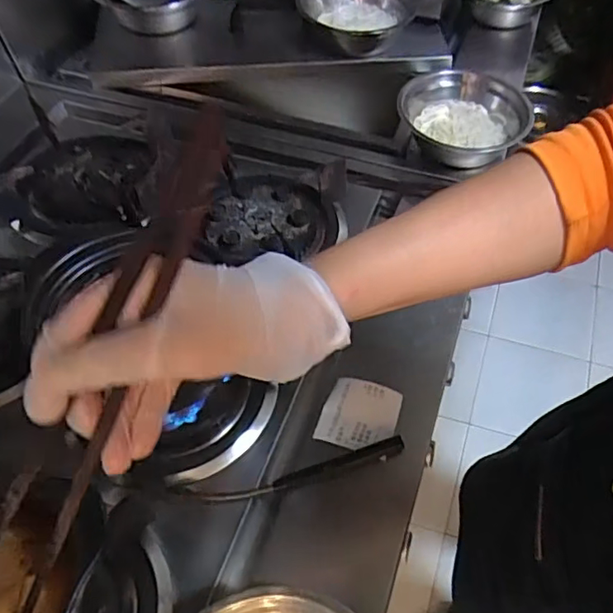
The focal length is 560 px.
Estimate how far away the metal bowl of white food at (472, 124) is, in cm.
82.3
